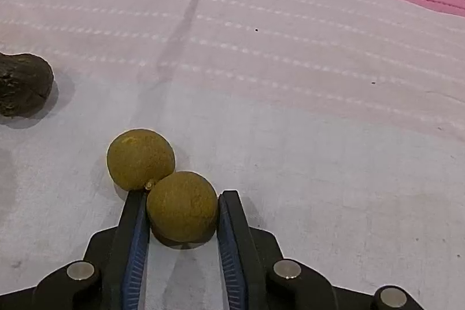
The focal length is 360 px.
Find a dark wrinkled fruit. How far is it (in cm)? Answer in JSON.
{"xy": [15, 86], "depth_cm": 13.8}
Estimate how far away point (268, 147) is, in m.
0.15
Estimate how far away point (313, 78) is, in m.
0.17
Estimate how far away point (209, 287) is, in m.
0.11
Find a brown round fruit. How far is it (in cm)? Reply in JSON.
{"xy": [140, 157], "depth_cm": 12.0}
